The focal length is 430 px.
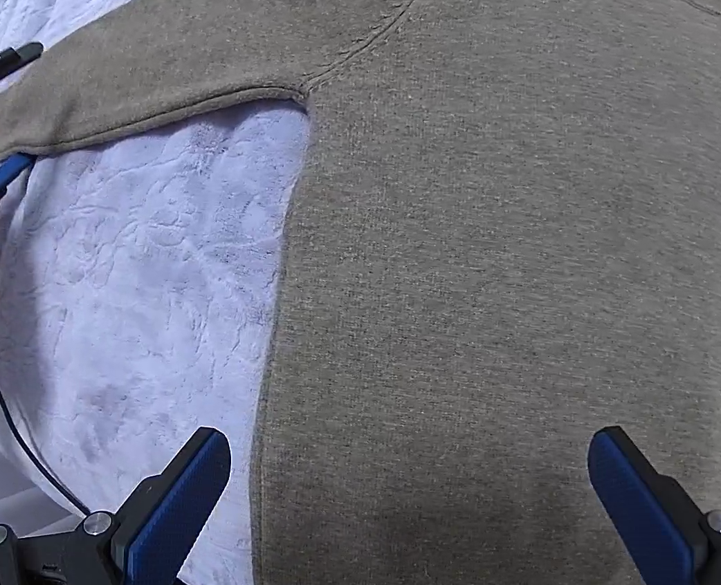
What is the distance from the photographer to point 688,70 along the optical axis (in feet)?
0.525

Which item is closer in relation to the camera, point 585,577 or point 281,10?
point 585,577

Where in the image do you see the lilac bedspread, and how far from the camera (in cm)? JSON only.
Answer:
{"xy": [142, 267], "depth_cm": 25.9}

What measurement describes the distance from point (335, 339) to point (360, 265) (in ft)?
0.112

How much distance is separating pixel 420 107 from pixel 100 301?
24.6cm

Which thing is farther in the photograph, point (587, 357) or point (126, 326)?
point (126, 326)

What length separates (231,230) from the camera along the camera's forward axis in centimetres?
23.8

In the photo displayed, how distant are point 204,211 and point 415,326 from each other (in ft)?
0.501

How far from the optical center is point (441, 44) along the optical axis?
192mm

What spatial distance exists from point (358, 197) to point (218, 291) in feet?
0.338

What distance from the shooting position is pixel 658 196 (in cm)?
15.8

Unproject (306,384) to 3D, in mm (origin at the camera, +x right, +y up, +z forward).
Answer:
(-25, -41, 185)

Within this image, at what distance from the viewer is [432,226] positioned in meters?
0.181

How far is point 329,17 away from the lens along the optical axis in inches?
8.08

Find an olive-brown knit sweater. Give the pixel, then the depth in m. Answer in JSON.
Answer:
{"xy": [557, 198], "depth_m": 0.172}

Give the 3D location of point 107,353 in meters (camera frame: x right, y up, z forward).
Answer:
(-0.179, -0.040, 0.259)

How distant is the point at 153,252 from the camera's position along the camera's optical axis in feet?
0.844

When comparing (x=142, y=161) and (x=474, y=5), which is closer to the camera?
(x=474, y=5)

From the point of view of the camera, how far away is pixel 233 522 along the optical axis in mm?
224
